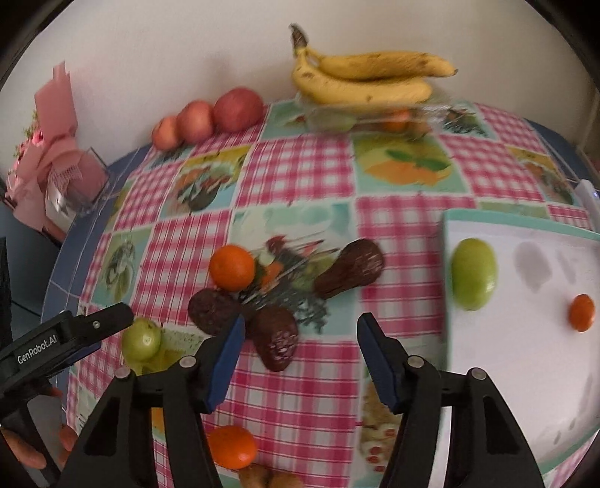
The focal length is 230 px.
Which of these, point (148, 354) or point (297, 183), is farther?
point (297, 183)

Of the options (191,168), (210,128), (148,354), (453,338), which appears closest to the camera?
(453,338)

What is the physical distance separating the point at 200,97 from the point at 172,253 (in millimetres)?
323

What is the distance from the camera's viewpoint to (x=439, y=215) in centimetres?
17.3

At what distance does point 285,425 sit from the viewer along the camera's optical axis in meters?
0.134

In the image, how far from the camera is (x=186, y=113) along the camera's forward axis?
28.6 centimetres

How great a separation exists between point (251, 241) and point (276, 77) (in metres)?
0.304

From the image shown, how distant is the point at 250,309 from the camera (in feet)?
0.596

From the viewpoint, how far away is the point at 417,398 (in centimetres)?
4.9

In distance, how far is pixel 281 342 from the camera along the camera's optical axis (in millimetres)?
140

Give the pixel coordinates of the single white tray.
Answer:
(525, 376)

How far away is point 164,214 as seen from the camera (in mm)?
259

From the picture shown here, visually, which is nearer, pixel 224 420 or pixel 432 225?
pixel 224 420

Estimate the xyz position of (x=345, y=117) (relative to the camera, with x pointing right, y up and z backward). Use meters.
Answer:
(0.050, 0.151, -0.212)

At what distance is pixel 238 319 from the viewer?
0.328 feet

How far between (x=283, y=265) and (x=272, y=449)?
0.151 meters

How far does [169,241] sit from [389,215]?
235 millimetres

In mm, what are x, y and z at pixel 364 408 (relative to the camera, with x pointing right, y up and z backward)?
(45, -103, -129)
